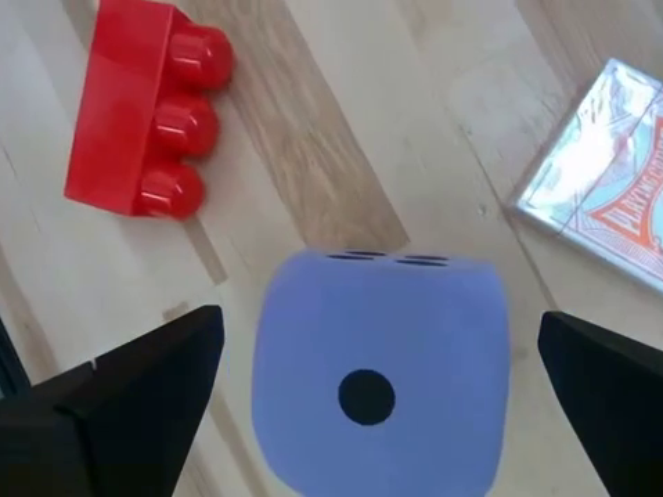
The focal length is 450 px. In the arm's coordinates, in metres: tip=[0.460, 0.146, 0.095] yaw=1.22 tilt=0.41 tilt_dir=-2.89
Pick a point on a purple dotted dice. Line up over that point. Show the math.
Purple dotted dice: pixel (375, 367)
Going straight down, the gripper lands at: (396, 311)
Gap right in the picture ≈ -0.006 m
Gap up in the picture ≈ -0.016 m
Picture right, in the arm's axes = (cos(yaw), sin(yaw)) = (cos(1.22), sin(1.22)) = (0.344, 0.939)
Picture up, in the arm's axes = (-sin(yaw), cos(yaw)) = (-0.939, 0.344)
Move = gap right × picture right + gap up × picture up = -0.006 × (0.344, 0.939) + (-0.016) × (-0.939, 0.344) = (0.013, -0.011) m
Target = tip + move = (0.460, 0.146) + (0.013, -0.011) = (0.473, 0.135) m
Length of the move = √(0.013² + (-0.011)²) = 0.017 m
Lined up before the move (within 0.02 m)? 0.017 < 0.02, so yes
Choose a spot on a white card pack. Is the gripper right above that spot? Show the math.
White card pack: pixel (654, 193)
Going straight down, the gripper lands at: (396, 311)
Gap right in the picture ≈ 0.089 m
Gap up in the picture ≈ 0.040 m
Picture right, in the arm's axes = (cos(yaw), sin(yaw)) = (cos(1.22), sin(1.22)) = (0.344, 0.939)
Picture up, in the arm's axes = (-sin(yaw), cos(yaw)) = (-0.939, 0.344)
Move = gap right × picture right + gap up × picture up = 0.089 × (0.344, 0.939) + 0.040 × (-0.939, 0.344) = (-0.007, 0.097) m
Target = tip + move = (0.460, 0.146) + (-0.007, 0.097) = (0.453, 0.243) m
Length of the move = √((-0.007)² + 0.097²) = 0.097 m
Lined up (within 0.02 m)? 0.097 ≥ 0.02, so no
